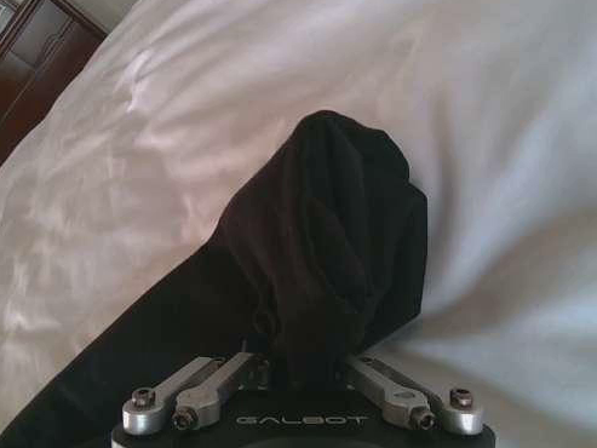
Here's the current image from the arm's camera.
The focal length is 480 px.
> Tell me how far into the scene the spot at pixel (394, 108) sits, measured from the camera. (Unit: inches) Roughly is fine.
~11in
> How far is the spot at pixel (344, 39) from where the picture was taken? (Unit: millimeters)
~354mm
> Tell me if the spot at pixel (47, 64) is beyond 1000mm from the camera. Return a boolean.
true
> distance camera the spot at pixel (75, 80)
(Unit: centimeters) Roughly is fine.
~122cm
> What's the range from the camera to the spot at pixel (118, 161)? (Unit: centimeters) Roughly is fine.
~56cm
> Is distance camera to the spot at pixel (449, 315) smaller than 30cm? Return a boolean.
true
